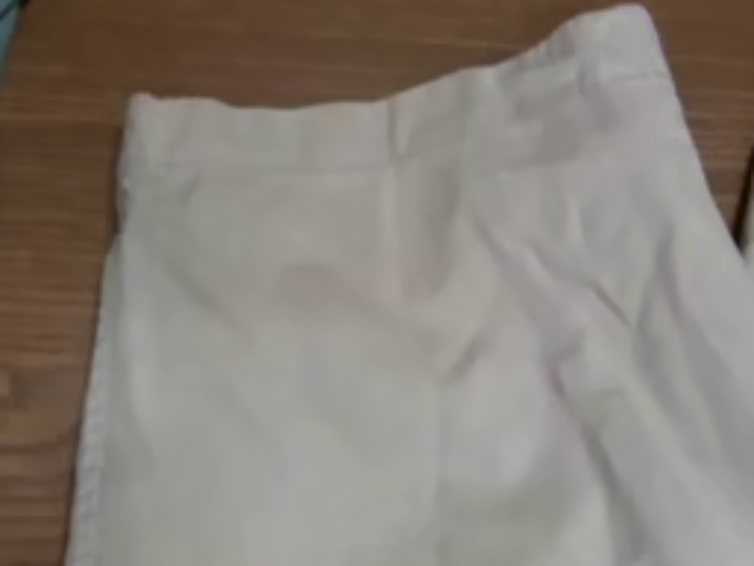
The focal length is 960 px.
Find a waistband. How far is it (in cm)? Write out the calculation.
Position in the image: (602, 48)
Edge pixels: (125, 154), (662, 55)
Apparent size = √((662 - 125)² + (154 - 55)²) = 546 px
Physical size ≈ 20.5 cm
Distance = focal length · physical size / apparent size = 960 · 20.5 / 546 = 36.0 cm
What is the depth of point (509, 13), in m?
0.36
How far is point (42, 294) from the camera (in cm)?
31.4
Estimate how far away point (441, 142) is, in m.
0.34
